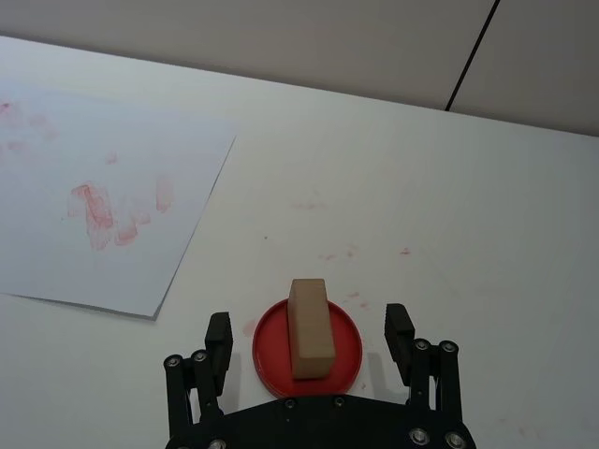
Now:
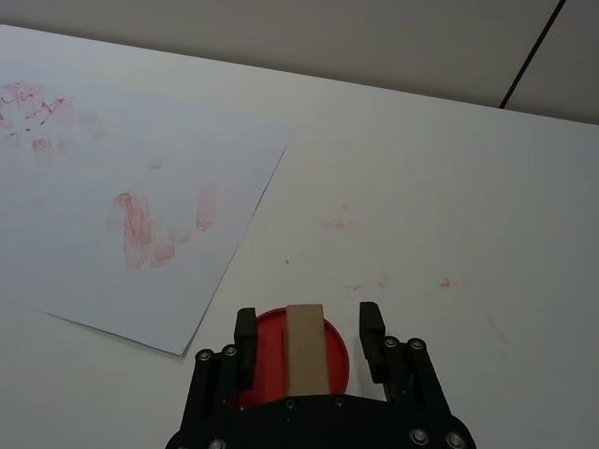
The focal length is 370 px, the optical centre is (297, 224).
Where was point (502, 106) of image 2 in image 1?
[447, 108]
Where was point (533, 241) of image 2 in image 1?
[474, 217]
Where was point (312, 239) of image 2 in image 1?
[286, 220]
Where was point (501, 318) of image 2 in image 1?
[450, 278]
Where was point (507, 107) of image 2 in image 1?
[452, 109]
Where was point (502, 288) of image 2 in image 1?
[450, 255]
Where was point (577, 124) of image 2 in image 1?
[505, 124]
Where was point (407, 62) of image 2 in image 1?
[363, 70]
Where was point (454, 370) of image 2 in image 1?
[414, 321]
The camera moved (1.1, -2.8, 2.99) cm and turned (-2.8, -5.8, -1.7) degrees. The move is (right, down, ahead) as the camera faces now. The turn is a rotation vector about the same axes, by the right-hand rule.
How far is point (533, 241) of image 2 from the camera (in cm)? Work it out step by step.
Same point in image 1: (474, 217)
Lens distortion: small
Corrected for the turn = (474, 217) rotated by (2.8, 5.8, 1.7) degrees = (523, 204)
Shift in y = 204 - 241 = -37 px
Pixels from centre = 204 - 224 = -20 px
Depth = (focal length · move down - pixels from centre · move ahead) / shift = (370 · (-2.8) - (-20) · 2.99) / (-37) = (-1036 - (-59.8)) / (-37) = -976.2 / (-37) = 26.4 cm
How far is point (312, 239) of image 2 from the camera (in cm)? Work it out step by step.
Same point in image 1: (286, 220)
Lens distortion: small
Corrected for the turn = (286, 220) rotated by (2.8, 5.8, 1.7) degrees = (324, 202)
Shift in y = 202 - 239 = -37 px
Pixels from centre = 202 - 224 = -22 px
Depth = (focal length · move down - pixels from centre · move ahead) / shift = (370 · (-2.8) - (-22) · 2.99) / (-37) = (-1036 - (-65.78)) / (-37) = -970.22 / (-37) = 26.2 cm
